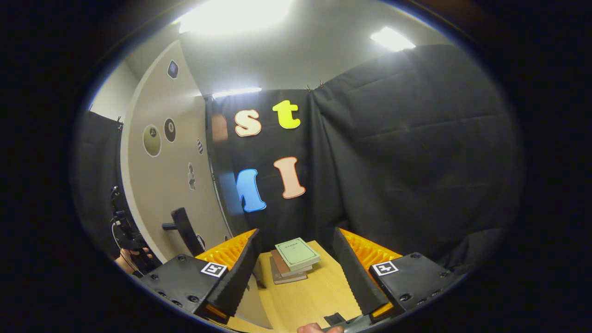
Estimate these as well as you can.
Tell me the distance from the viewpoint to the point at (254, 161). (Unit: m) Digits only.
0.956

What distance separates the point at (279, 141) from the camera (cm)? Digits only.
102.4

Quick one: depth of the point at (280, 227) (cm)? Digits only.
95.2

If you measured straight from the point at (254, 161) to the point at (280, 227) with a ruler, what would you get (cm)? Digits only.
54.0

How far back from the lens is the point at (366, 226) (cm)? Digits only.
77.8

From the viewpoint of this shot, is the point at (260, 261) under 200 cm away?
yep

